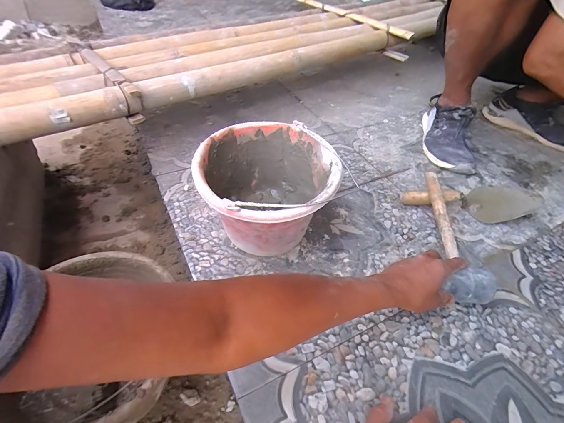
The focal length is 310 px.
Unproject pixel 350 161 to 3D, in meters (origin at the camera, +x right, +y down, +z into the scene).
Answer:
(0.173, -0.125, 0.780)

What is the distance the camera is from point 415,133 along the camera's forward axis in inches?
34.35

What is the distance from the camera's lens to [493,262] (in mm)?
585

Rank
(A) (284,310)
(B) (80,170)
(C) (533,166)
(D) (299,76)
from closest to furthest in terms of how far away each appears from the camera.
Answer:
(A) (284,310), (C) (533,166), (B) (80,170), (D) (299,76)

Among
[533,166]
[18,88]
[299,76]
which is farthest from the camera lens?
[299,76]

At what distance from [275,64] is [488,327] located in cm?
68.9

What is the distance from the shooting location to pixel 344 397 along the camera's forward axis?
413 mm

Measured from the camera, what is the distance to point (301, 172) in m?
0.608

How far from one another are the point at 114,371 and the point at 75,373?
0.024 metres

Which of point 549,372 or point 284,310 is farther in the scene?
point 549,372

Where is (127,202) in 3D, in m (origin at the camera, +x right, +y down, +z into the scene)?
(-0.440, -0.027, 0.885)

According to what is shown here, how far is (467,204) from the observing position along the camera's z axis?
2.195 feet

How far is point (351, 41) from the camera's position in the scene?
2.851 feet

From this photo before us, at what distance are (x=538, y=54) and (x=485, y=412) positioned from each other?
630mm

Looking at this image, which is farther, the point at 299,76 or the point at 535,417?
the point at 299,76

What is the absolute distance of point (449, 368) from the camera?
44.7 cm

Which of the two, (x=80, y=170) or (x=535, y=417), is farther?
(x=80, y=170)

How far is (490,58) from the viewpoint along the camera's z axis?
2.143ft

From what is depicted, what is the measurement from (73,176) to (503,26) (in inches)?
43.56

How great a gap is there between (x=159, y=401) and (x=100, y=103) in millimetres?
547

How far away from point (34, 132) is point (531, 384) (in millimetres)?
870

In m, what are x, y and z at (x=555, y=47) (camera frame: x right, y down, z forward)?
(0.497, -0.299, 0.563)

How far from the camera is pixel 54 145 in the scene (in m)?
1.017
